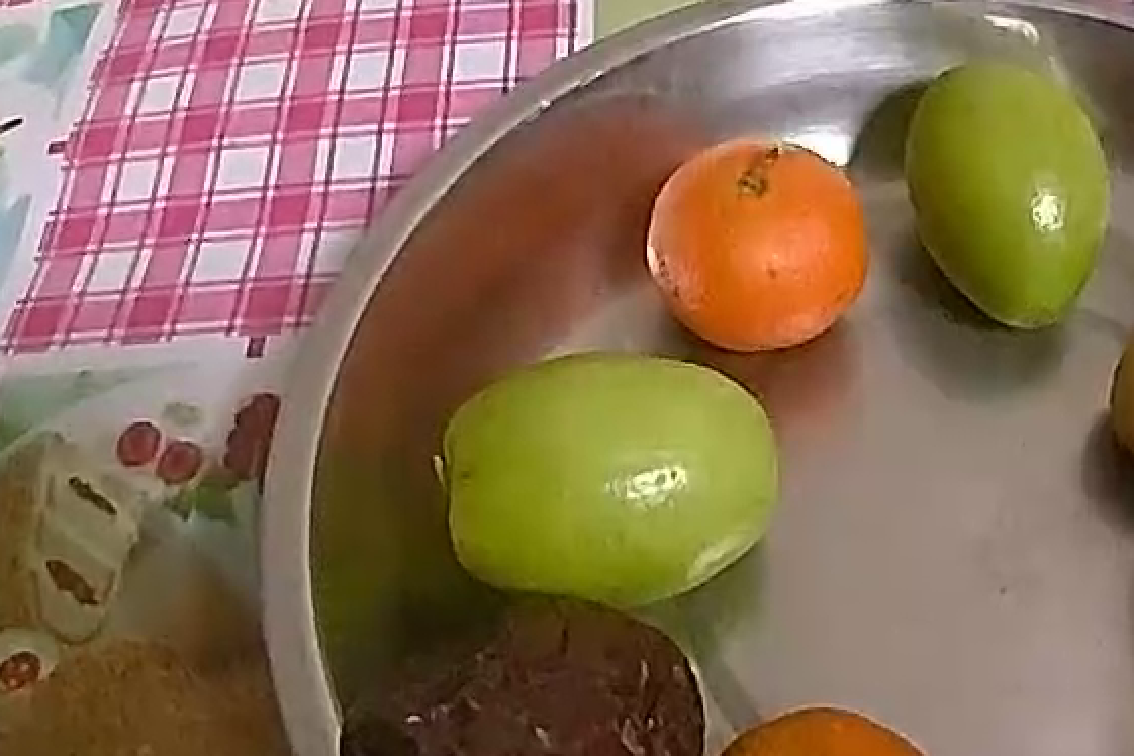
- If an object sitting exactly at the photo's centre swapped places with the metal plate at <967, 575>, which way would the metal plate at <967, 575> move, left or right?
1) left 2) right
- 1)
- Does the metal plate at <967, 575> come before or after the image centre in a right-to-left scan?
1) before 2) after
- 1)
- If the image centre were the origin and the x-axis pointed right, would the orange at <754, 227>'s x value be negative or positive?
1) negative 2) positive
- 2)
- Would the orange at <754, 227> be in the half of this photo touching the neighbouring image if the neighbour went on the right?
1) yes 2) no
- 1)
